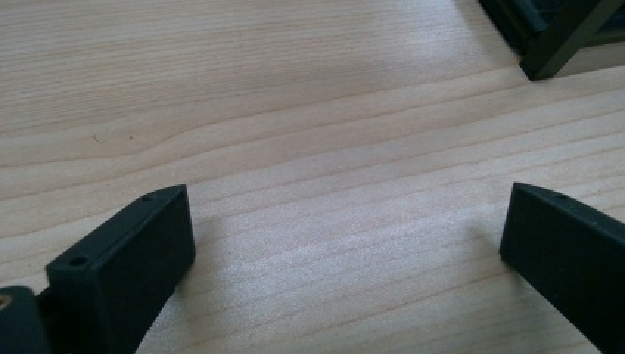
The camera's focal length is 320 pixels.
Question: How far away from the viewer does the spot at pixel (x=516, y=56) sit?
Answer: 10.2 cm

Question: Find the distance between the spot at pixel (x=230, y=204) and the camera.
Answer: 7.9 cm

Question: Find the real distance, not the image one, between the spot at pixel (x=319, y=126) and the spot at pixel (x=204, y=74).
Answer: 4.0 cm

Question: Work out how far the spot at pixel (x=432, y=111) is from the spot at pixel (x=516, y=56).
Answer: 3.8 cm

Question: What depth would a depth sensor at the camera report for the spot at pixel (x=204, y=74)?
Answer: 9.8 cm

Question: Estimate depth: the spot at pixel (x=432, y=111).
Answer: 9.2 cm

